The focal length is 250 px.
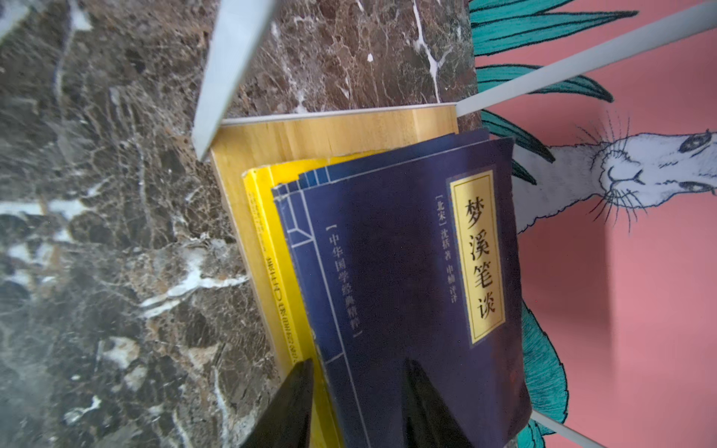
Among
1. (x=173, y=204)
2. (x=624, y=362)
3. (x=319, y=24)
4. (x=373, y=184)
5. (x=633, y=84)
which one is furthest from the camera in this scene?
(x=624, y=362)

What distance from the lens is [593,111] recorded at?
249 millimetres

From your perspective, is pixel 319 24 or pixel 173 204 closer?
pixel 173 204

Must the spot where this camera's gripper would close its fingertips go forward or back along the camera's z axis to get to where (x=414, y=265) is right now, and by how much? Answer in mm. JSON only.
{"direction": "forward", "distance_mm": 31}

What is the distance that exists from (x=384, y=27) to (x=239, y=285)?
0.229 meters

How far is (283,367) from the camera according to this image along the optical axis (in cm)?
13.4

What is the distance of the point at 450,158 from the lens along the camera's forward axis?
12.9 centimetres

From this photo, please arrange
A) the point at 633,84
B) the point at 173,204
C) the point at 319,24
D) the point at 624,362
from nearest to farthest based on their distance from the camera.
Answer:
the point at 173,204 → the point at 319,24 → the point at 633,84 → the point at 624,362

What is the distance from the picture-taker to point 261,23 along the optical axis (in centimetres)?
3.9

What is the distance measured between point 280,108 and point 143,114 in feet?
0.240

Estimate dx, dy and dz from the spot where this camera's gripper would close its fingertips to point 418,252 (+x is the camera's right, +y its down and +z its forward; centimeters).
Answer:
(3.2, -4.1, 3.1)

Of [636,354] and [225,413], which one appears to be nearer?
[225,413]

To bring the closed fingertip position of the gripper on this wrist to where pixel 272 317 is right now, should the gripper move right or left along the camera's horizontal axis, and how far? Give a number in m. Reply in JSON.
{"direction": "left", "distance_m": 0.041}

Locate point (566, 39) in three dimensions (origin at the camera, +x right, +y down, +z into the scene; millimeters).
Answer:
(209, -179, 249)

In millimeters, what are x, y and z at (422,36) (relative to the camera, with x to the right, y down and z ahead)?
(67, -181, 248)

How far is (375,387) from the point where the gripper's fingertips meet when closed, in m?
0.033

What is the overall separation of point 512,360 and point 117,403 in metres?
0.227

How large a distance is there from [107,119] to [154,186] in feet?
0.109

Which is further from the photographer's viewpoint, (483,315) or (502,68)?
(502,68)

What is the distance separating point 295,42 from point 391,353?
0.193m

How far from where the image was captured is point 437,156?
0.126 meters

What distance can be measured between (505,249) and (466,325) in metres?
0.050

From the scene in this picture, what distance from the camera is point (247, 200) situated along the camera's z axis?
12.2cm

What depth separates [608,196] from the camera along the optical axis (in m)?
0.257

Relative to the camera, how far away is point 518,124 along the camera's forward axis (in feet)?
0.980

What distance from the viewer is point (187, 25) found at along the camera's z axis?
13.6cm

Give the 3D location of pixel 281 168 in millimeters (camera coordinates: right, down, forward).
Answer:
(-34, -27, 115)
